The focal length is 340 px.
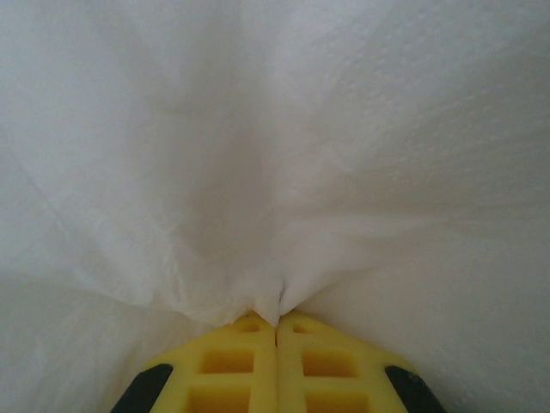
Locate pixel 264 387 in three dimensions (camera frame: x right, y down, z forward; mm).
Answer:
(-2, 31, 57)

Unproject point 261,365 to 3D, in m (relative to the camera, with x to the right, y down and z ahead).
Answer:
(-0.002, 0.030, 0.064)

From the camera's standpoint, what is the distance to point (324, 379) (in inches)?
2.37

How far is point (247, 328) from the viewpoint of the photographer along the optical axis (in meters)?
0.080

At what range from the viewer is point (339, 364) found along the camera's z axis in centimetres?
7.1

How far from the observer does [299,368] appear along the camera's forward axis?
2.48 inches

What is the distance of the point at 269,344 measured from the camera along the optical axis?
0.072 metres

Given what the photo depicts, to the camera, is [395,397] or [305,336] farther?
[305,336]

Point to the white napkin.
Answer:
[258,156]

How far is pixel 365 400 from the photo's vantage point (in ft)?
0.189

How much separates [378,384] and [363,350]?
0.036ft

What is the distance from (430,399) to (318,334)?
0.027 m

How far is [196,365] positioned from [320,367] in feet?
0.086

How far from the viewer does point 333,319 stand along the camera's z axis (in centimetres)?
8.2

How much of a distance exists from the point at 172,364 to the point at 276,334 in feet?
0.077

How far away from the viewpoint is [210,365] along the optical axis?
0.070 metres
